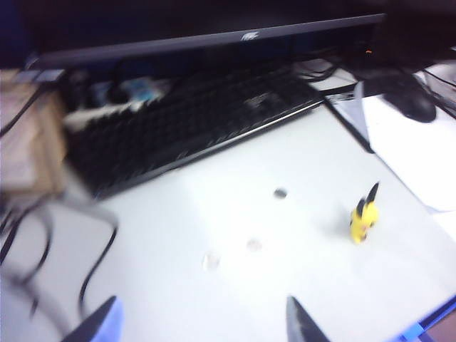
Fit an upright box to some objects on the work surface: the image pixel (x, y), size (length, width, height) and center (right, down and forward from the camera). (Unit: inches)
1. yellow pikachu figurine: [365, 216], [1.6, 1.0, 2.0], [6.5, 2.3, 16.0] in

